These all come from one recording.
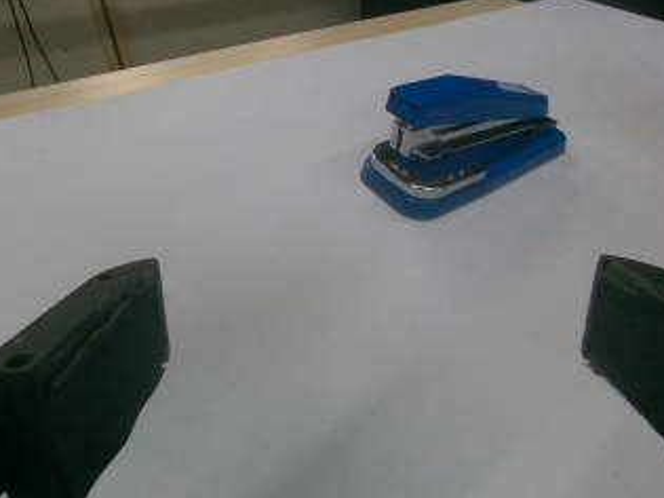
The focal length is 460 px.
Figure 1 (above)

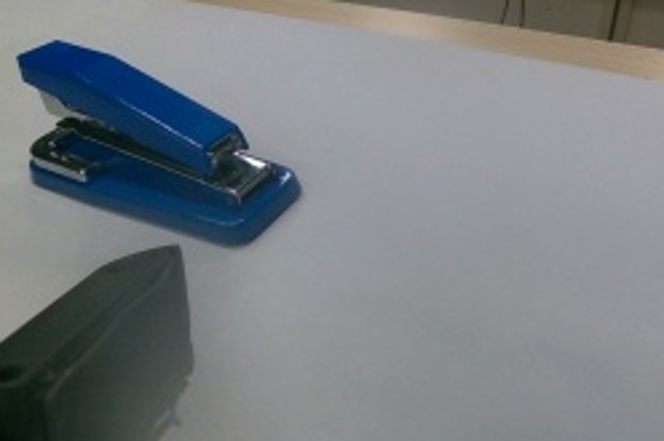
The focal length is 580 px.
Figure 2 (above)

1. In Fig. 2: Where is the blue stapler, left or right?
left
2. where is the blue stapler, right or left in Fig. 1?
right
